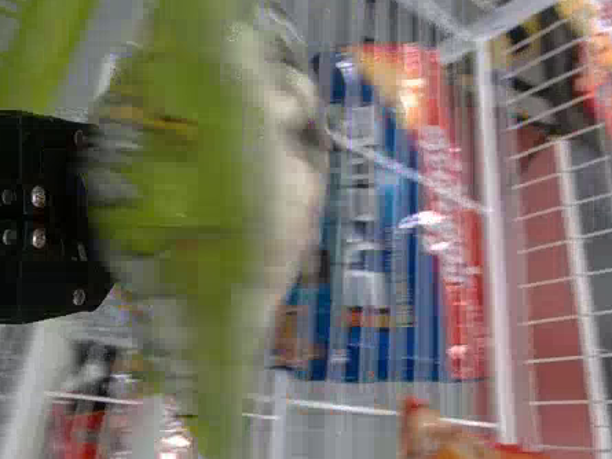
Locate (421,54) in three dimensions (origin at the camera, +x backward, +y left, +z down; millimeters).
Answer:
(-454, -98, -149)

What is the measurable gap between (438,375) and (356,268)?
94mm

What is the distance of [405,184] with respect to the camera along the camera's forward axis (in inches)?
16.10

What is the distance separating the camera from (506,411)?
37.9 cm

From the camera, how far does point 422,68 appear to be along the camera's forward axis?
44.9cm

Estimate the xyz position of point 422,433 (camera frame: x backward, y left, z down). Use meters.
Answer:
(-0.300, -0.065, 0.113)

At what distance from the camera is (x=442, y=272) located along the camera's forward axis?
1.323 ft

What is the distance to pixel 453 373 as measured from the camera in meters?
0.39

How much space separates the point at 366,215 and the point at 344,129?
6.9 cm

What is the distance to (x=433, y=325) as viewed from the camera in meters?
0.39

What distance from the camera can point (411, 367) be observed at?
0.38 m

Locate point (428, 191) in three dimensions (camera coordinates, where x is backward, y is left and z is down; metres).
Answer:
(-0.414, -0.094, -0.029)

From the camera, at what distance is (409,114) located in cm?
42.5

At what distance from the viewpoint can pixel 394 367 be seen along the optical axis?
0.38 meters
